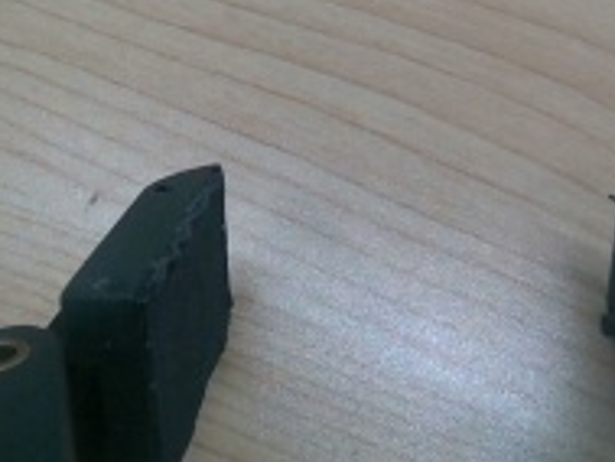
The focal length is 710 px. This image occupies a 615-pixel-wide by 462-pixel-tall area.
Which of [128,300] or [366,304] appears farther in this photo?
[366,304]

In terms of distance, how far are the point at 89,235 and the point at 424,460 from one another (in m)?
0.064

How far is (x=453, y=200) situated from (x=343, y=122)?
0.98 inches

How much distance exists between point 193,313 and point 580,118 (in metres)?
0.080

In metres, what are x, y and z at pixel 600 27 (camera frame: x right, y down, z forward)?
(0.057, -0.040, 0.131)

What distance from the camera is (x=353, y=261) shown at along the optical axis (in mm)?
115

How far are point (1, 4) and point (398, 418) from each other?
0.369 ft

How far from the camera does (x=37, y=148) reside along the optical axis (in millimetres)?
129

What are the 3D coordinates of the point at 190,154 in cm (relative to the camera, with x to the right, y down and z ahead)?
(-2.0, -1.4, 12.6)

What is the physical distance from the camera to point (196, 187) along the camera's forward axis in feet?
0.293

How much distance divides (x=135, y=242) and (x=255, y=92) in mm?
61

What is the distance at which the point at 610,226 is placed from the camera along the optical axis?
0.374 feet

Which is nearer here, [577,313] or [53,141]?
[577,313]

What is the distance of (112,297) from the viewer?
0.068m

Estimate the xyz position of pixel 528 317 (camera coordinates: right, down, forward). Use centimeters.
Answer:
(3.4, 1.3, 10.9)

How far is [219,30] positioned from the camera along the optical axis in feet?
0.452

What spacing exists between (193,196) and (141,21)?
0.068 metres

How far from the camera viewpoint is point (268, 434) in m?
0.105

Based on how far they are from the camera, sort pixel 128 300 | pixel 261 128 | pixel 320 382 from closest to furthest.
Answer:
pixel 128 300, pixel 320 382, pixel 261 128

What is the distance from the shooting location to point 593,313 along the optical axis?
0.108 meters

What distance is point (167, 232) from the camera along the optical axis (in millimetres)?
78

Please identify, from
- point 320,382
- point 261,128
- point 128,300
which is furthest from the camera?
point 261,128

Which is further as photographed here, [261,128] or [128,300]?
[261,128]
